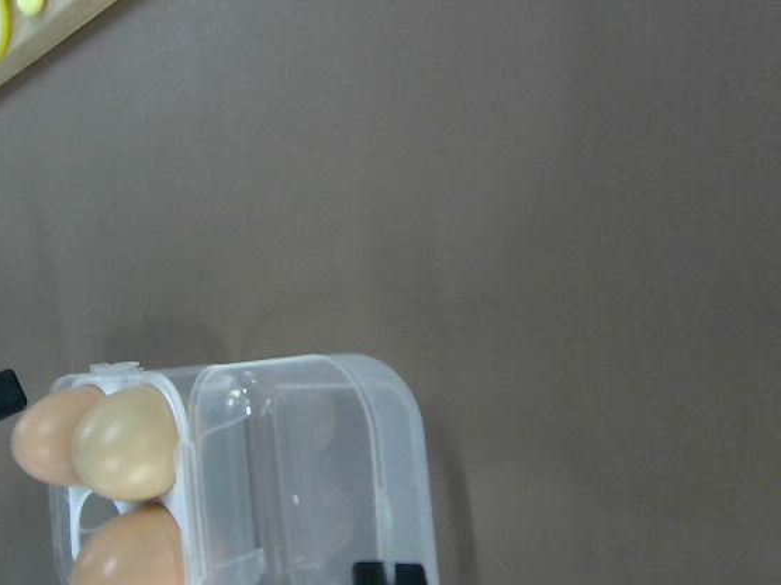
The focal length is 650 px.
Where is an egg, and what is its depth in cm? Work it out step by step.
Position in the image: (44, 429)
Edge pixels: (39, 479), (66, 390)
Apparent span = √((66 - 39)² + (479 - 390)²) = 93 px
Physical span ≈ 3.6 cm
Distance = focal length × physical span / apparent span = 650 × 3.6 / 93 = 25.2 cm
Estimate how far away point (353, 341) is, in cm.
23.6
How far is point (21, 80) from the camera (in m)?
0.408
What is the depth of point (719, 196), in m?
0.162
